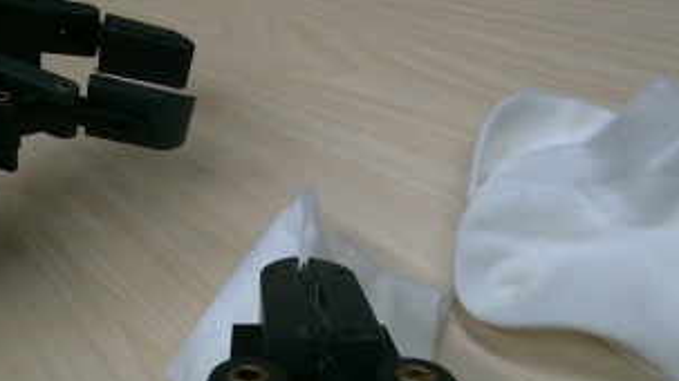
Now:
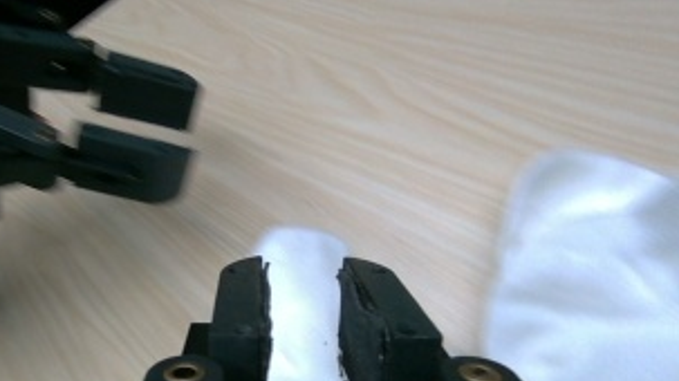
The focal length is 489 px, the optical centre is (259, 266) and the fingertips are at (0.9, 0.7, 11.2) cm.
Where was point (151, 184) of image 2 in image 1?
[158, 132]
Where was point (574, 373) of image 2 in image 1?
[532, 287]
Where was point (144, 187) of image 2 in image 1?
[152, 134]
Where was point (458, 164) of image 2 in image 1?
[431, 112]
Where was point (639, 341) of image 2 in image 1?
[591, 258]
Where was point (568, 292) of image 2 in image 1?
[527, 219]
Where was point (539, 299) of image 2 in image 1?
[502, 226]
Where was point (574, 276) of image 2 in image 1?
[534, 204]
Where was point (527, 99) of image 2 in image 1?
[496, 49]
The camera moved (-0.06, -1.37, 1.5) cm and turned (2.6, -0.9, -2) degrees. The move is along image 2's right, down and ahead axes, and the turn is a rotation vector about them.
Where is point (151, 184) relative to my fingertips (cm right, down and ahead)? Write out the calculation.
In image 1: (158, 132)
Lens distortion: small
Without the rotation = (158, 132) rotated by (-2.6, 0.9, 2) degrees = (171, 153)
Parallax in y = 153 - 184 = -31 px
Pixels from centre = 153 - 266 = -113 px
Depth = (focal length * move down - pixels from centre * move ahead) / parallax = (489 * (-1.37) - (-113) * 1.5) / (-31) = (-669.93 - (-169.5)) / (-31) = -500.43 / (-31) = 16.1 cm
Right of the camera = (x - centre x) * depth / focal length = (151 - 259) * 16.1 / 489 = -3.6 cm
Down from the camera = (y - centre y) * depth / focal length = (184 - 266) * 16.1 / 489 = -2.7 cm
From the fingertips = (right, down, depth) - fingertips = (-3.6, -2.7, 16.1) - (0.9, 0.7, 11.2) = (-4.5, -3.4, 4.9) cm
Is that point where the fingertips would close? no
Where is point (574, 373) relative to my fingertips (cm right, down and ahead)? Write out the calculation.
In image 1: (532, 287)
Lens distortion: small
Without the rotation = (532, 287) rotated by (-2.6, 0.9, 2) degrees = (542, 319)
Parallax in y = 319 - 373 = -54 px
Pixels from centre = 319 - 266 = 53 px
Depth = (focal length * move down - pixels from centre * move ahead) / parallax = (489 * (-1.37) - 53 * 1.5) / (-54) = (-669.93 - 79.5) / (-54) = -749.43 / (-54) = 13.9 cm
Right of the camera ~ 9.1 cm
Down from the camera ~ 3.1 cm
From the fingertips = (right, down, depth) - fingertips = (9.1, 3.1, 13.9) - (0.9, 0.7, 11.2) = (8.2, 2.4, 2.7) cm
Is that point where the fingertips would close? no
